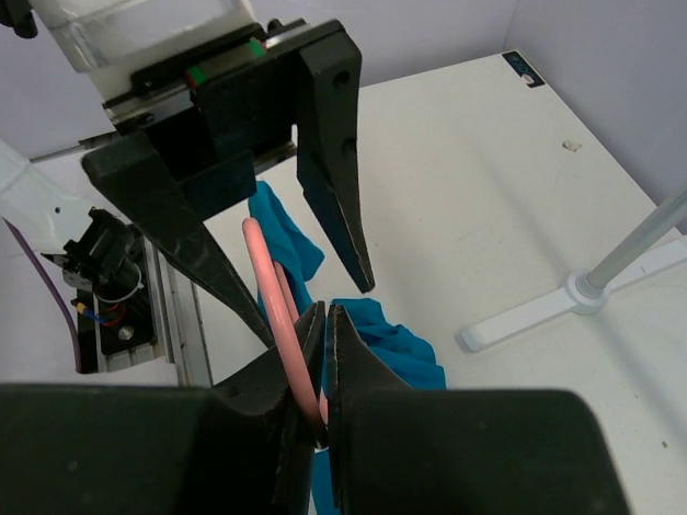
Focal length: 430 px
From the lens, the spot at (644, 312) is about 56.9 cm away.
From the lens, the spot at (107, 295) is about 56.6 cm away.
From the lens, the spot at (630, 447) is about 48.5 cm away.
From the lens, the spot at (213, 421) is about 3.4 cm away.
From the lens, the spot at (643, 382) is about 52.2 cm away.
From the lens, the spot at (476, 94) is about 80.4 cm away.
